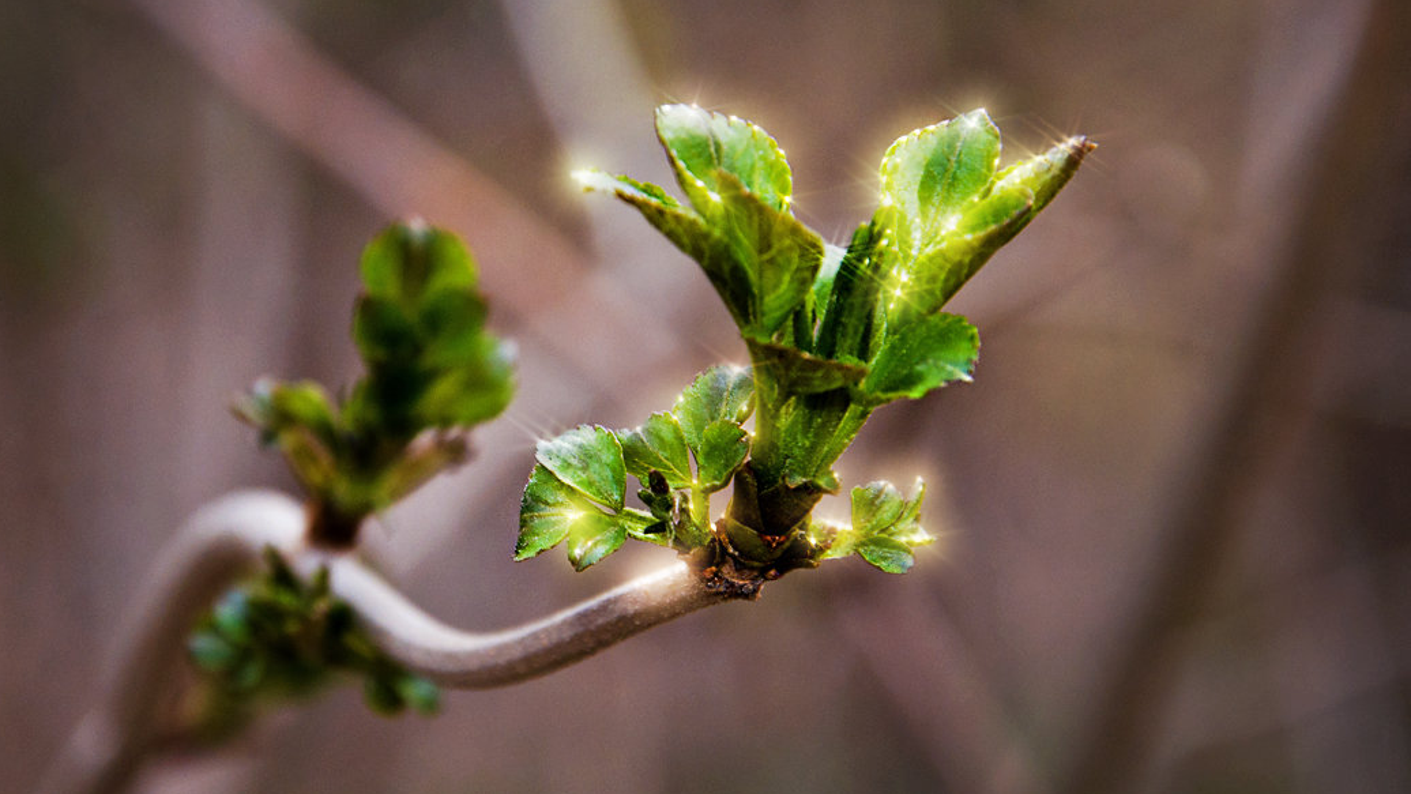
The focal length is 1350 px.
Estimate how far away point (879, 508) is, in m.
0.115
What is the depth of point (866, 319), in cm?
11.0
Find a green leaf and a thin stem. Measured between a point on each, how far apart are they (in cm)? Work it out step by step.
Green leaf: pixel (683, 236), depth ≈ 10.7 cm
Thin stem: pixel (518, 642), depth ≈ 12.1 cm
Difference across the image ≈ 3.7 cm
Depth difference = 12.1 − 10.7 = 1.4 cm
Straight-line distance = √(difference across the image² + depth difference²) = √(3.7² + 1.4²) = 4.0 cm
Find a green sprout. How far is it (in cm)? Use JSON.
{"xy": [796, 349], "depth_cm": 10.4}
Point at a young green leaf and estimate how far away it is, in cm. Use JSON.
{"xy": [767, 255], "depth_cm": 10.5}
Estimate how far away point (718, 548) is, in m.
0.110
